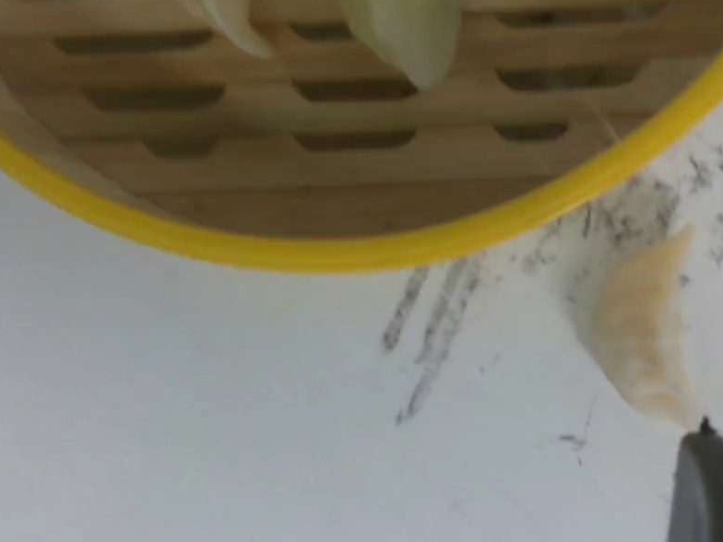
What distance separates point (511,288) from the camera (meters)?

That's 0.227 meters.

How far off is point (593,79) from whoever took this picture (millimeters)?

Depth: 203 millimeters.

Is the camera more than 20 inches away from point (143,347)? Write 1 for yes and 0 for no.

0

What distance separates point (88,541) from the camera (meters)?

0.251 meters, roughly.

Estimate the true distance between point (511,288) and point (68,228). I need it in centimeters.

Estimated: 12.9 centimeters.

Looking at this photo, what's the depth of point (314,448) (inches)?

Roughly 9.4 inches from the viewpoint.

